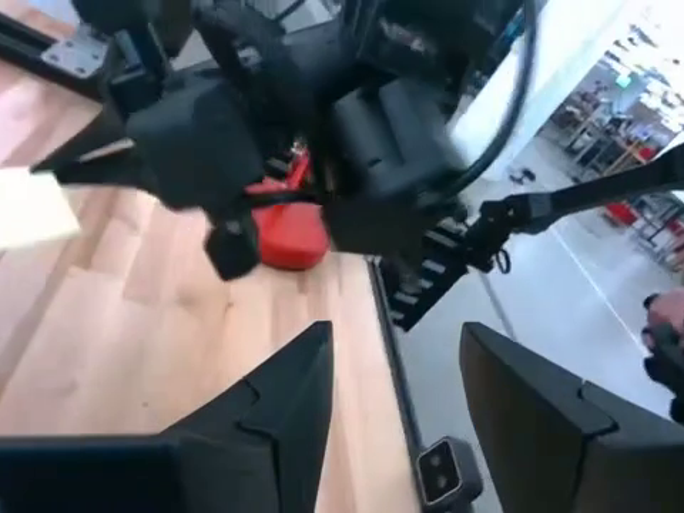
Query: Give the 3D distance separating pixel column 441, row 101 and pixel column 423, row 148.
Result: approx 2.9 centimeters
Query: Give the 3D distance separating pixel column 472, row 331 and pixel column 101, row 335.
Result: approx 36.0 centimeters
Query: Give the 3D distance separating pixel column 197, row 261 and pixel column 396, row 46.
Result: approx 33.9 centimeters
